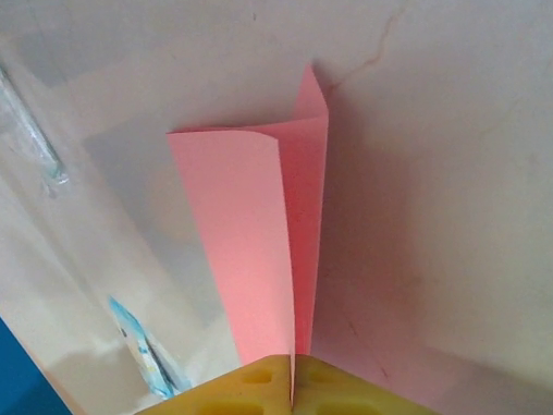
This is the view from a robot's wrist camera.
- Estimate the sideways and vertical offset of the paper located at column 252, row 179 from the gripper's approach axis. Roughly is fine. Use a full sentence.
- To center the paper located at column 252, row 179 on the tool axis, the gripper moves 1 centimeter to the left and 3 centimeters up.
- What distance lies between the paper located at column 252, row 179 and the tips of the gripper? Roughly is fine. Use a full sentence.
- The separation between the fingertips and the paper located at column 252, row 179 measures 5 centimeters.
